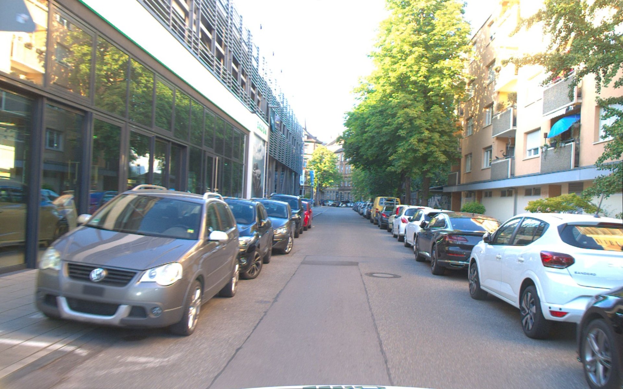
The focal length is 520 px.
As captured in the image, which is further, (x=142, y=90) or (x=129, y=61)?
(x=142, y=90)

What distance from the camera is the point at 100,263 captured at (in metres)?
5.21

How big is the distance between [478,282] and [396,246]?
35.0ft

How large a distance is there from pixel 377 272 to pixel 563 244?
19.0 feet

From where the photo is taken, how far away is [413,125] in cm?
3233

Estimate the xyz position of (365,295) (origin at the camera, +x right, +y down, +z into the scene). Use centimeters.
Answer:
(82, 167, 879)

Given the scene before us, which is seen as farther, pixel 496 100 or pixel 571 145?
pixel 496 100

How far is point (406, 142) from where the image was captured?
3219 centimetres

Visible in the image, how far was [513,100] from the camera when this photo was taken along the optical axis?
3024 centimetres

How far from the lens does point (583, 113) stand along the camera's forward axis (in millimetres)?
21518

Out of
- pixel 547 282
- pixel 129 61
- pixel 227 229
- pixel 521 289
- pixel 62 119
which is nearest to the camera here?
pixel 547 282

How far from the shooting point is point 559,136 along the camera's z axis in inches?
975

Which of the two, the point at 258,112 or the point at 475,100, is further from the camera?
the point at 475,100

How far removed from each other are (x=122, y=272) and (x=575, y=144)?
24377mm

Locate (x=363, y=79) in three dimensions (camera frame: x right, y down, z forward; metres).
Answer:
(3.05, -6.97, 34.11)

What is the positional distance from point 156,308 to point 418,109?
93.2ft

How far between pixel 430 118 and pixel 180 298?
28.9 metres

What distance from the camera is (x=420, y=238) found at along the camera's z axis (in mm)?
14793

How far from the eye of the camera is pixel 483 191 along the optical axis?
36.5 m

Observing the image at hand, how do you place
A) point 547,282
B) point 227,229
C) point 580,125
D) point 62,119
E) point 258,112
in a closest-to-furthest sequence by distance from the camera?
point 547,282 → point 227,229 → point 580,125 → point 258,112 → point 62,119

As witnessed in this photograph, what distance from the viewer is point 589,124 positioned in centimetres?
2104

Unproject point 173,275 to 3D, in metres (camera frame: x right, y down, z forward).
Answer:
(-1.51, 0.85, 5.51)

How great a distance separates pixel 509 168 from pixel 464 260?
808 inches
